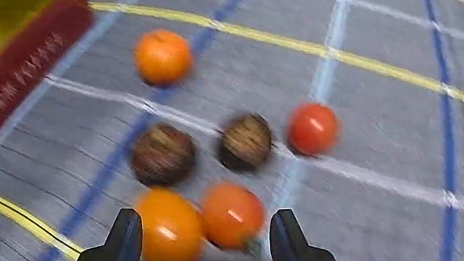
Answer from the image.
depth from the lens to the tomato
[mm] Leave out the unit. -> 160
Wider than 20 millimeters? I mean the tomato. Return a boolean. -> True
